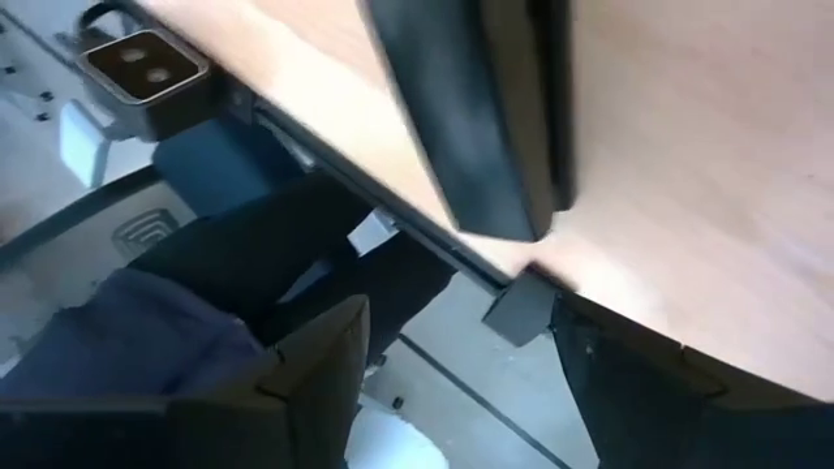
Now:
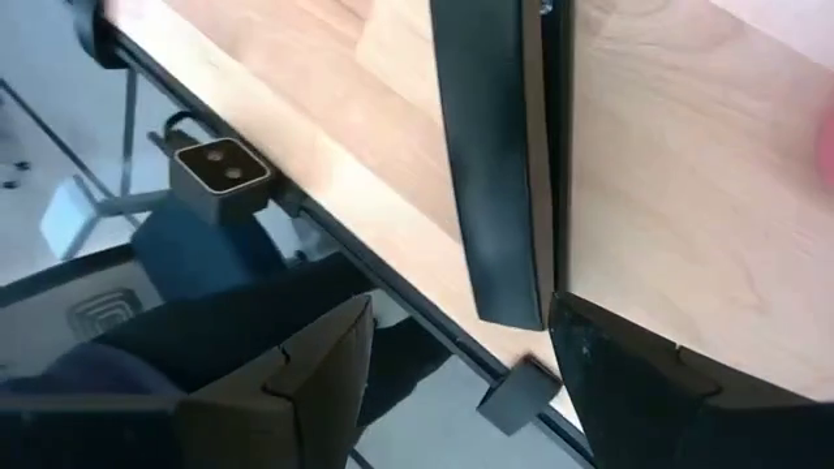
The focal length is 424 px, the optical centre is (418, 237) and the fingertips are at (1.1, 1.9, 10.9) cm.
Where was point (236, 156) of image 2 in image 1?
[160, 53]
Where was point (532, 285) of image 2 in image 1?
[518, 195]
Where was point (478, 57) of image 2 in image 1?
out of view
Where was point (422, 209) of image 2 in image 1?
[387, 92]
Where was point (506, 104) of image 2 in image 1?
out of view
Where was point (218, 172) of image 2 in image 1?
[139, 76]
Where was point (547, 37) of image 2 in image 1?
out of view
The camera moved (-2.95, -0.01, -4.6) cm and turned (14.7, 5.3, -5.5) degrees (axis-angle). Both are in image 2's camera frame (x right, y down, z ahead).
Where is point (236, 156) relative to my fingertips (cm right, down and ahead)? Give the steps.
In image 1: (160, 53)
Lens distortion: small
Without the rotation = (160, 53) rotated by (-14.7, -5.3, 5.5) degrees = (141, 140)
Parallax in x = 141 - 236 = -95 px
Pixels from centre = 141 - 418 = -277 px
Depth = (focal length · move right - pixels from centre · move ahead) / parallax = (424 · (-2.95) - (-277) · (-4.6)) / (-95) = (-1250.8 - 1274.2) / (-95) = -2525 / (-95) = 26.6 cm
Right of the camera = (x - centre x) · depth / focal length = (236 - 418) · 26.6 / 424 = -11.4 cm
Down from the camera = (y - centre y) · depth / focal length = (156 - 237) · 26.6 / 424 = -5.1 cm
From the fingertips = (right, down, depth) - fingertips = (-11.4, -5.1, 26.6) - (1.1, 1.9, 10.9) = (-12.5, -7.0, 15.7) cm
Would closing now pinch that exact spot? no
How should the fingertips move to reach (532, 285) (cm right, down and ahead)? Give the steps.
In image 1: (518, 195)
Lens distortion: small
Without the rotation = (518, 195) rotated by (-14.7, -5.3, 5.5) degrees = (476, 312)
Parallax in x = 476 - 532 = -56 px
Pixels from centre = 476 - 418 = 58 px
Depth = (focal length · move right - pixels from centre · move ahead) / parallax = (424 · (-2.95) - 58 · (-4.6)) / (-56) = (-1250.8 - (-266.8)) / (-56) = -984 / (-56) = 17.6 cm
Right of the camera = (x - centre x) · depth / focal length = (532 - 418) · 17.6 / 424 = 4.7 cm
Down from the camera = (y - centre y) · depth / focal length = (285 - 237) · 17.6 / 424 = 2.0 cm
From the fingertips = (right, down, depth) - fingertips = (4.7, 2.0, 17.6) - (1.1, 1.9, 10.9) = (3.6, 0.1, 6.7) cm
Would closing now pinch that exact spot? no
